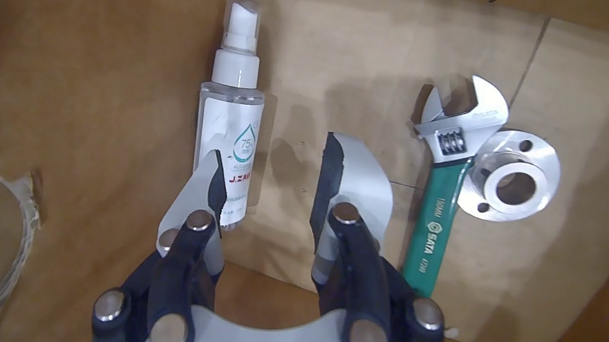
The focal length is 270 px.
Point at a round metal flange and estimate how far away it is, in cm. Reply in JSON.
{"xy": [512, 179], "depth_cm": 13.6}
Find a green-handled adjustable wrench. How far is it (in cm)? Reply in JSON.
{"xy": [453, 139], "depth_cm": 14.0}
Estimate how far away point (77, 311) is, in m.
0.111
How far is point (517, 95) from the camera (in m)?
0.136
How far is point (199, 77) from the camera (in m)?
0.157
